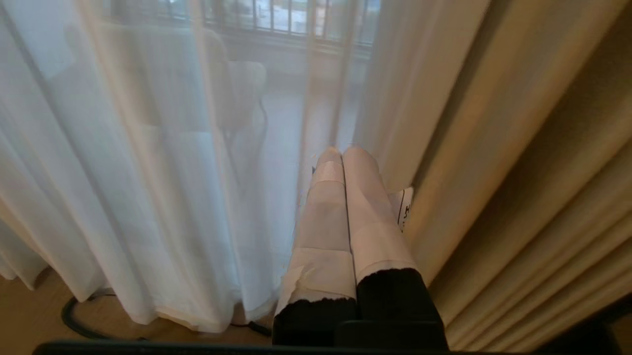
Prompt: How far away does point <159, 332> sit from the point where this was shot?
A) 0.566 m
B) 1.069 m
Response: B

